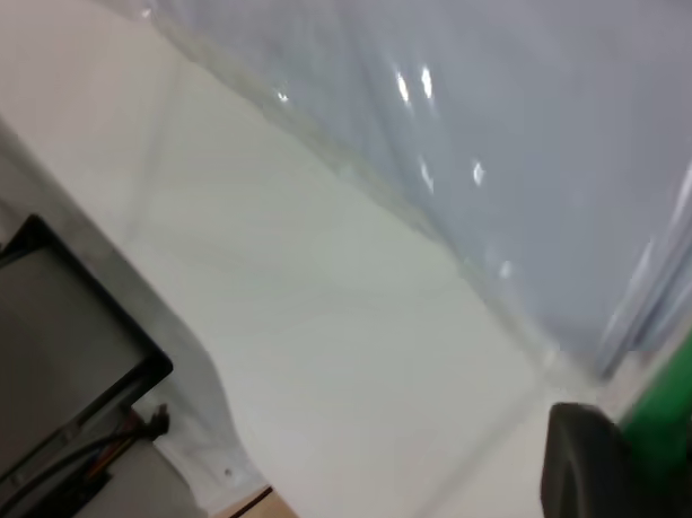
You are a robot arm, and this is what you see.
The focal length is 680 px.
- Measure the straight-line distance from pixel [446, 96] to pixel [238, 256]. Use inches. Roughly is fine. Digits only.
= 4
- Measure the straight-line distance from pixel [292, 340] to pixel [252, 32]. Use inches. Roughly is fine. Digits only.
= 4
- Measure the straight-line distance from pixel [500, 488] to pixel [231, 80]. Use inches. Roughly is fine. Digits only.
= 7
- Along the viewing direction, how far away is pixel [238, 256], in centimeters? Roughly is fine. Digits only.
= 24
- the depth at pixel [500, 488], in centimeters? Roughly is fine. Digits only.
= 24
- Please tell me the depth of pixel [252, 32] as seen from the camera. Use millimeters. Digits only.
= 207
